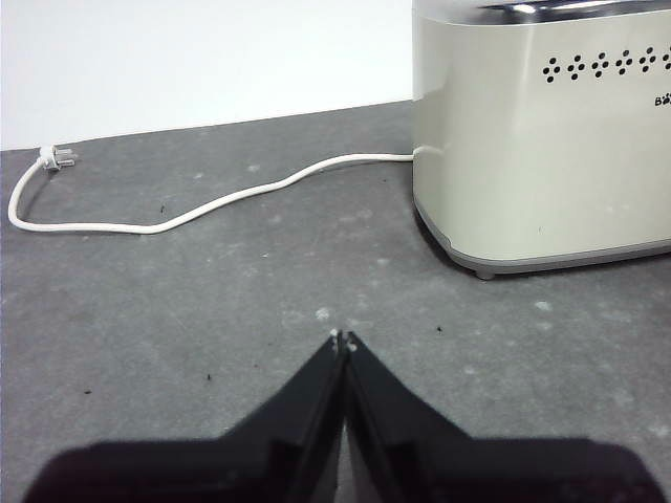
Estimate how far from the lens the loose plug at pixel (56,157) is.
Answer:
60.8 centimetres
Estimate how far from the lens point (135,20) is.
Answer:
64.1 centimetres
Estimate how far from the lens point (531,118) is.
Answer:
26.7 centimetres
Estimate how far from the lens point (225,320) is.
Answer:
33.0 centimetres
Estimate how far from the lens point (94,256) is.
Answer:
42.0 centimetres
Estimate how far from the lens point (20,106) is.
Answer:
66.7 centimetres
